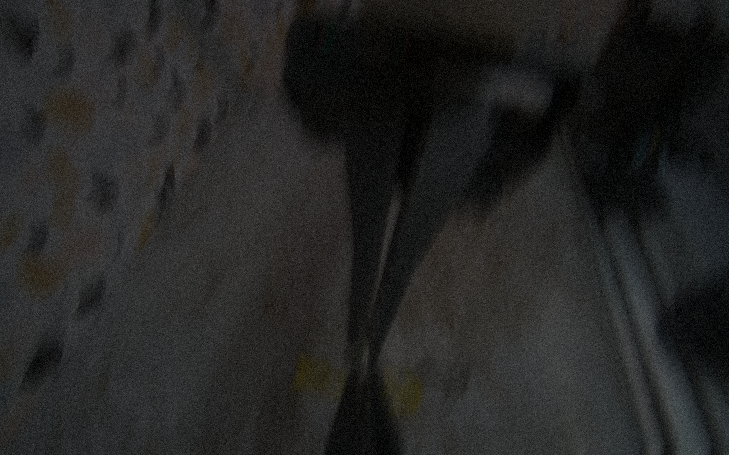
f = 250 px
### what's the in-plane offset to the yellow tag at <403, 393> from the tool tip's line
right by 0.048 m; down by 0.163 m

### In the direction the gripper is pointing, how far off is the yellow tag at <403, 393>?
0.107 m

